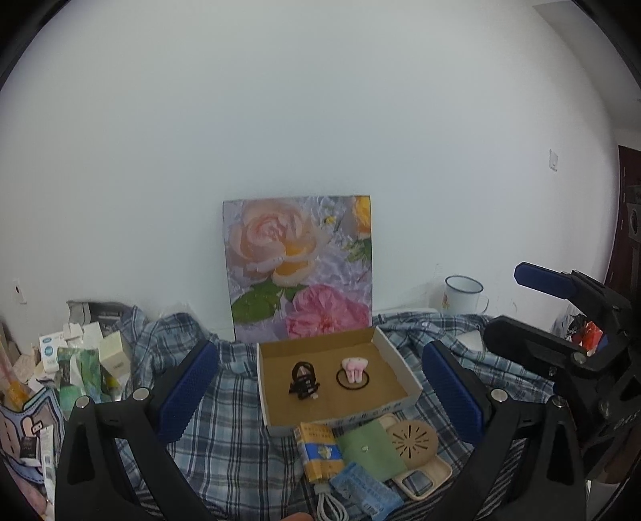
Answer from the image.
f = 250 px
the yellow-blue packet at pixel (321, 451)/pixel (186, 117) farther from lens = Pixel (186, 117)
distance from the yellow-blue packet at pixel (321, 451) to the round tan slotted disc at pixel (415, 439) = 12.7 cm
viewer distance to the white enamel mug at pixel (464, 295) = 51.4 cm
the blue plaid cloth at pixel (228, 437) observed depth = 28.2 cm
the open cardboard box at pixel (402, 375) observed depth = 38.2 cm
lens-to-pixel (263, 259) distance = 46.9 cm
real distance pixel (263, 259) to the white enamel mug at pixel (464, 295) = 46.2 cm
